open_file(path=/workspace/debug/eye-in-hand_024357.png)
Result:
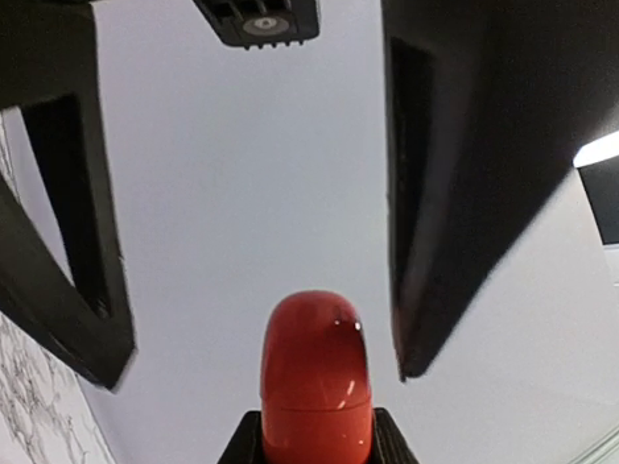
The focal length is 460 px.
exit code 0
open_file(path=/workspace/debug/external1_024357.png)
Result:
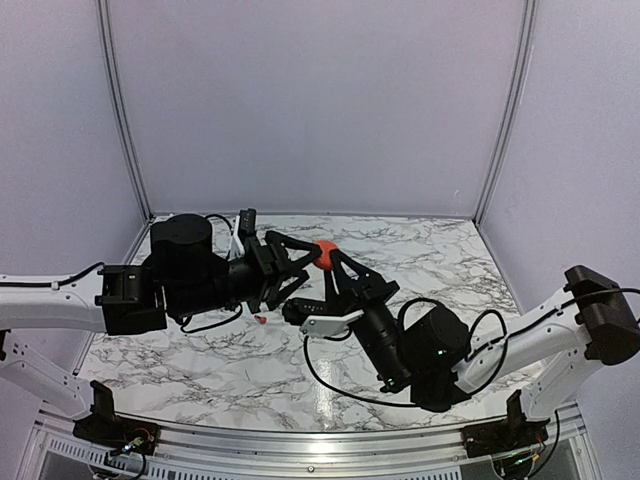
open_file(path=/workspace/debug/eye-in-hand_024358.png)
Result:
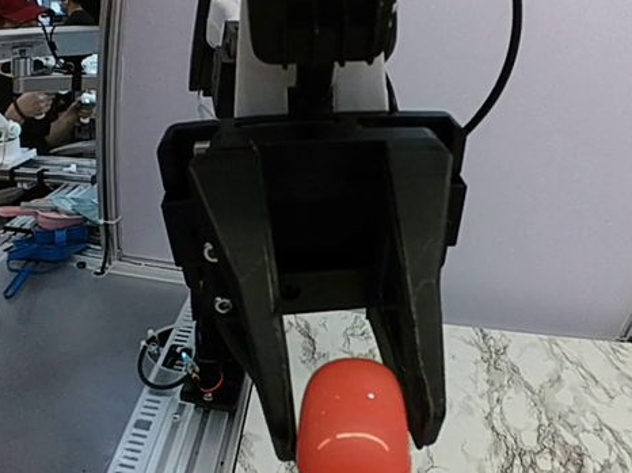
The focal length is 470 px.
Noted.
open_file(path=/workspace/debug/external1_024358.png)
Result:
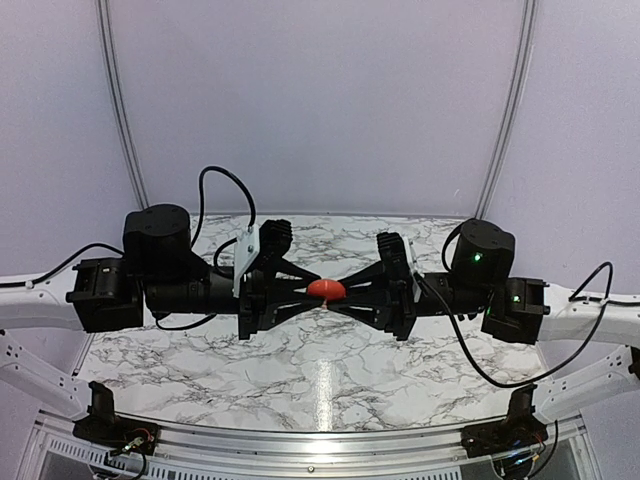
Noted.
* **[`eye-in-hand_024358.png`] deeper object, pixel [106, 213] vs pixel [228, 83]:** pixel [106, 213]
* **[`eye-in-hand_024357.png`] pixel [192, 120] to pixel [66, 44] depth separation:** 616 millimetres
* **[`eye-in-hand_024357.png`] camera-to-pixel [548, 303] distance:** 742 millimetres
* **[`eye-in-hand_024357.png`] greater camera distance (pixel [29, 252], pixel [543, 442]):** pixel [543, 442]
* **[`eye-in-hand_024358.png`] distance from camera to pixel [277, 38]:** 110 millimetres
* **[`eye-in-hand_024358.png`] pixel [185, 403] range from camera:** 509 millimetres
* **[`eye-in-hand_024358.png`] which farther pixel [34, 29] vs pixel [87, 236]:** pixel [87, 236]
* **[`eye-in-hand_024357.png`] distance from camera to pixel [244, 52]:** 715 millimetres
